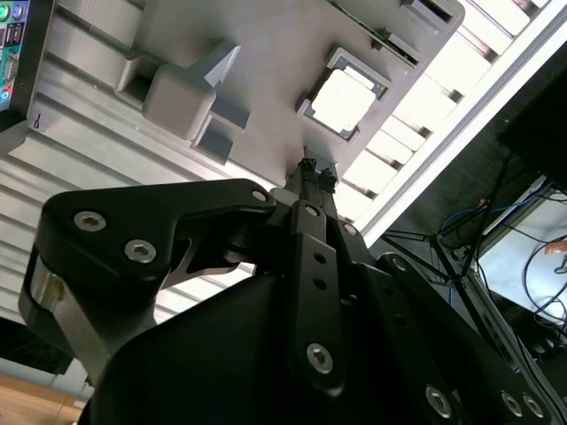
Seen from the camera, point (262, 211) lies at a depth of 10.8 centimeters.
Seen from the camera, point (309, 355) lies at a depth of 6.4 centimeters.
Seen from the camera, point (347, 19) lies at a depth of 27.4 centimeters.
